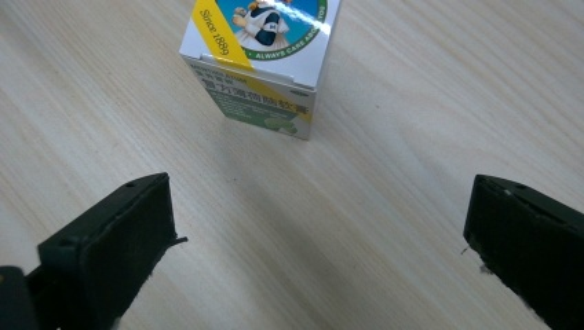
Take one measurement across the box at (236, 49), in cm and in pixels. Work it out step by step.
True size ≈ 4.5 cm
Edge pixels: (184, 37), (321, 69)
Size in the image = √((321 - 184)² + (69 - 37)²) = 141 px
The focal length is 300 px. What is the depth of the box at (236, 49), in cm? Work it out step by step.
Depth = focal length · true size / size in the image = 300 · 4.5 / 141 = 9.6 cm
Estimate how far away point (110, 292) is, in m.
0.062
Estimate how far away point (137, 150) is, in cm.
15.3
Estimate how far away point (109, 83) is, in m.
0.160
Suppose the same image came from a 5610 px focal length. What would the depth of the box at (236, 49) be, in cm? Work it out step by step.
Depth = focal length · true size / size in the image = 5610 · 4.5 / 141 = 179.0 cm
